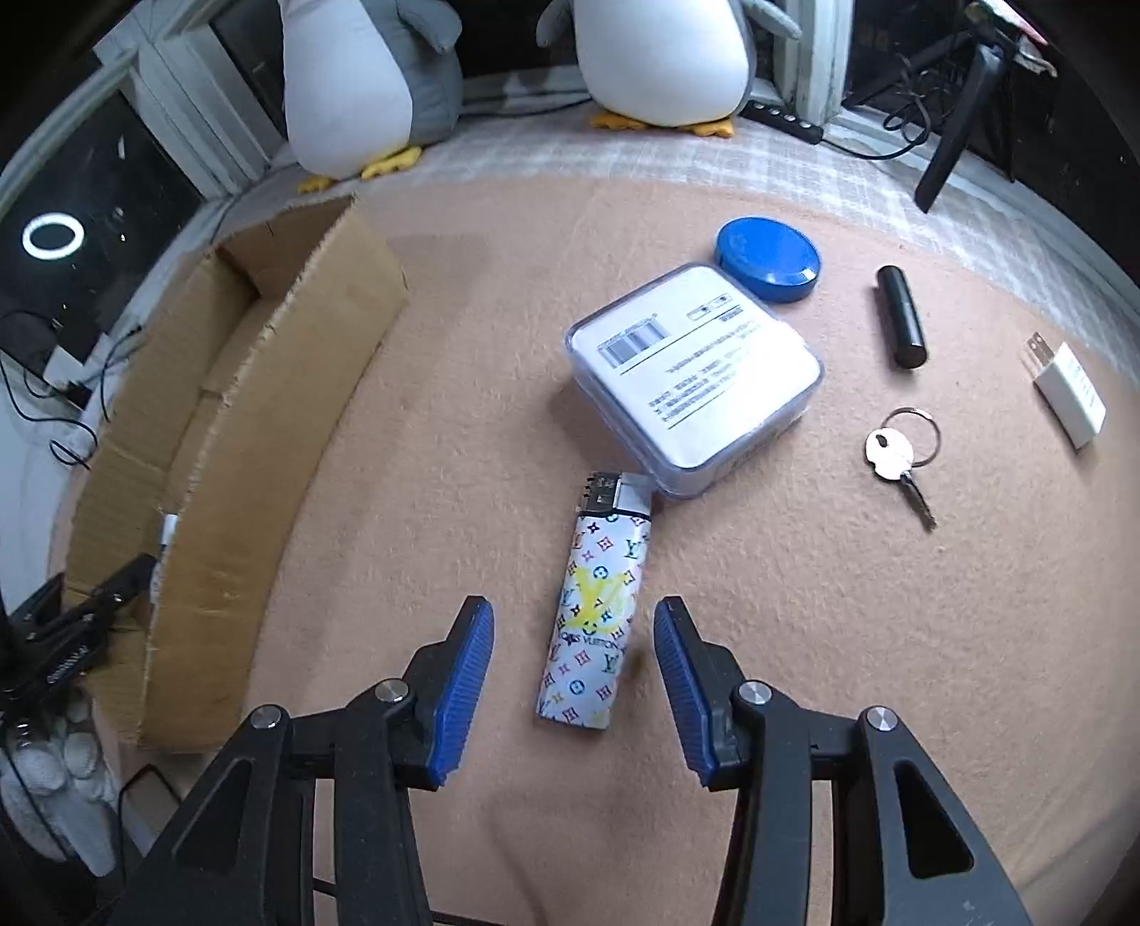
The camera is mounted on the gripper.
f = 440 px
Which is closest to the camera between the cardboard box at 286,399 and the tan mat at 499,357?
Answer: The closer one is the cardboard box.
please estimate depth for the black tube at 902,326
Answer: Roughly 13.8 cm from the viewpoint.
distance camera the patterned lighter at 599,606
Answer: It's 12.9 cm away.
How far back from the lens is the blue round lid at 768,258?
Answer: The blue round lid at 768,258 sits about 15.9 cm away.
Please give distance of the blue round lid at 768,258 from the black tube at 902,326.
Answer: Close to 6.7 cm.
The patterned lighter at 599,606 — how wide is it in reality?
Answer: 2.4 cm
